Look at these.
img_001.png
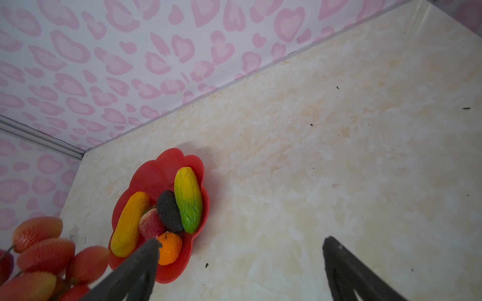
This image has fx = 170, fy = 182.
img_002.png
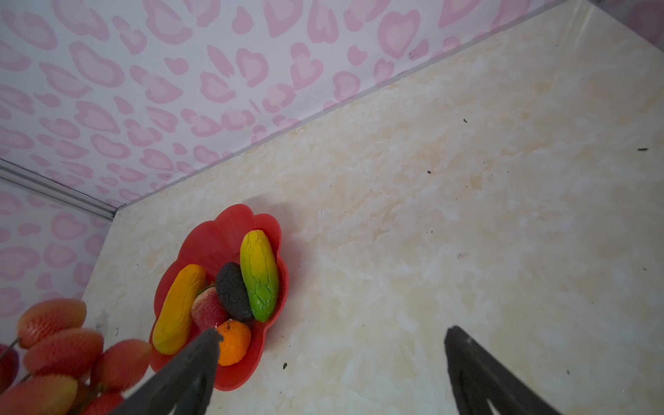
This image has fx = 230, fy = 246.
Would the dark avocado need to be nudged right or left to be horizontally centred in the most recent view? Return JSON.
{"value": "right"}

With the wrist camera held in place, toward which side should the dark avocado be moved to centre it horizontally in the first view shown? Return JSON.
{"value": "right"}

